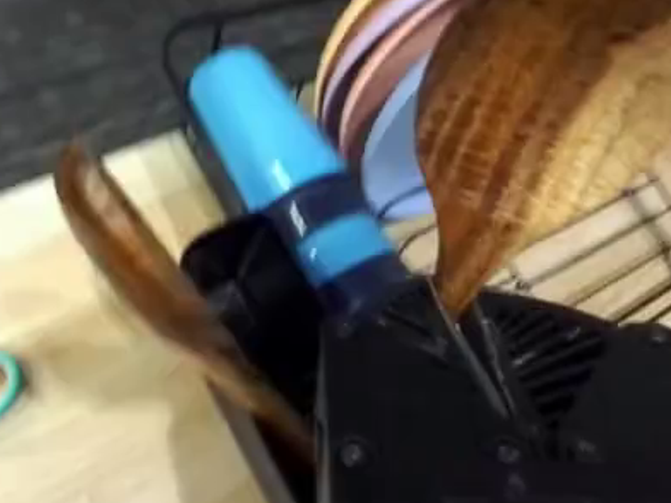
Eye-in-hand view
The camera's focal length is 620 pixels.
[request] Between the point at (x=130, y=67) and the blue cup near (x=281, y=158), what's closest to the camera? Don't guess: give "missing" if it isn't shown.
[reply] the blue cup near (x=281, y=158)
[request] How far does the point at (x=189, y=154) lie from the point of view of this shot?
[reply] roughly 16.9 inches
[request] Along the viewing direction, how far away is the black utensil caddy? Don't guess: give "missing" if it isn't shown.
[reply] roughly 11.9 inches
